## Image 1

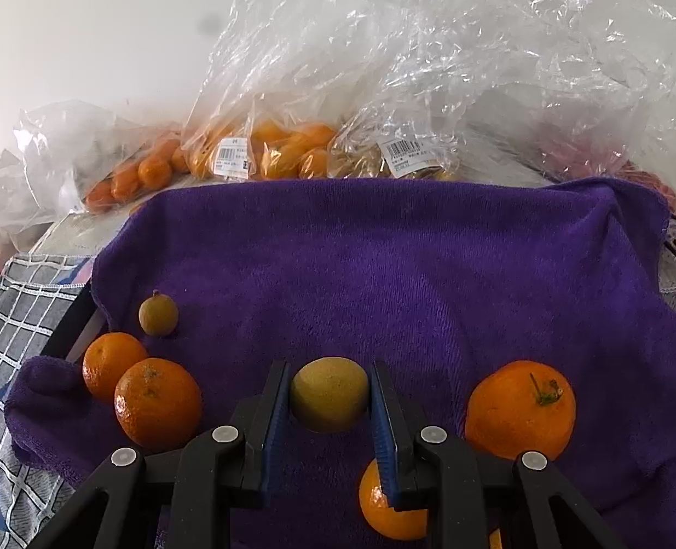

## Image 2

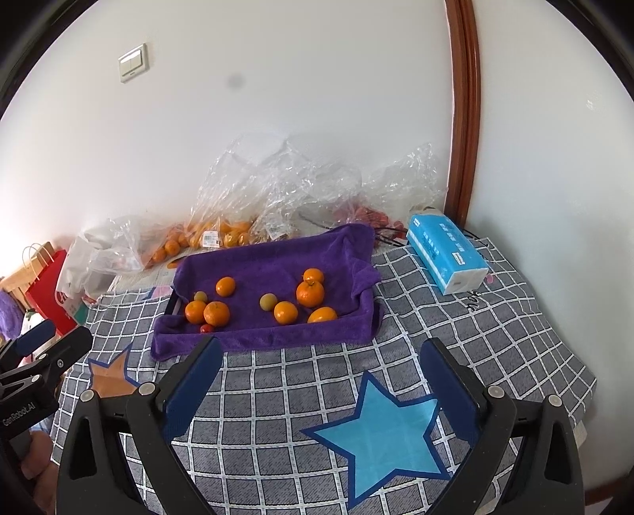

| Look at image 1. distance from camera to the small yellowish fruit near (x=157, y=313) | 16.7 cm. |
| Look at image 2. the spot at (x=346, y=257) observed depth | 42.0 cm. |
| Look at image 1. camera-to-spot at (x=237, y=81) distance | 26.6 cm. |
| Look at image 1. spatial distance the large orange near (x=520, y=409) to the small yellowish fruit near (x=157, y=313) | 17.7 cm. |
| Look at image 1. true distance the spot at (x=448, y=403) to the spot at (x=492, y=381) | 2.9 cm. |
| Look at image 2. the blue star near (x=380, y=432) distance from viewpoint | 22.1 cm. |
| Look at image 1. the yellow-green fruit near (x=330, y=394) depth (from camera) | 10.1 cm. |
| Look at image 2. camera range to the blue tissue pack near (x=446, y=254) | 34.8 cm. |
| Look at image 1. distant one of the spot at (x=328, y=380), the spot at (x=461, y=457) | The spot at (x=328, y=380). |
